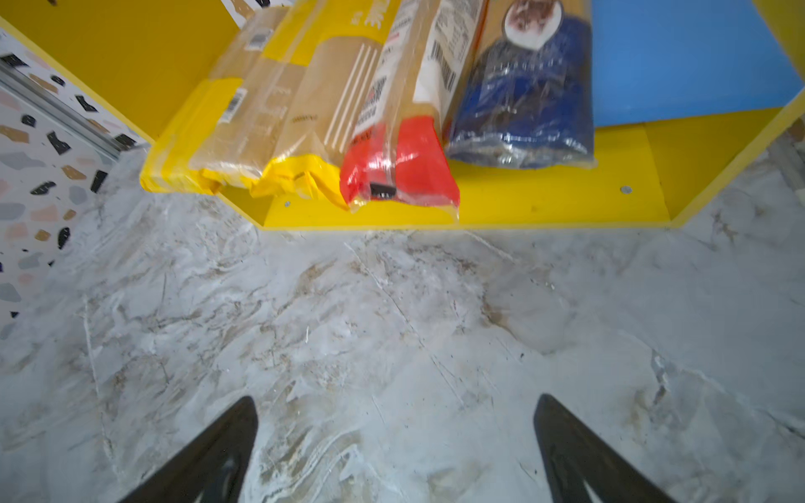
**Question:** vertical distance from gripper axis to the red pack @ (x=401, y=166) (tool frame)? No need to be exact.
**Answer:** Offset is 0.05 metres up.

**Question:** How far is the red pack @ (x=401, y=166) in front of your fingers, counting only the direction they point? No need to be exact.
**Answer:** Close to 0.11 metres.

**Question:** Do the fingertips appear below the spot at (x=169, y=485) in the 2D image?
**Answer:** No.

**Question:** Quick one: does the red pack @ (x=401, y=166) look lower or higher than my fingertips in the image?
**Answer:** In the image, the red pack @ (x=401, y=166) appears higher than the fingertips.

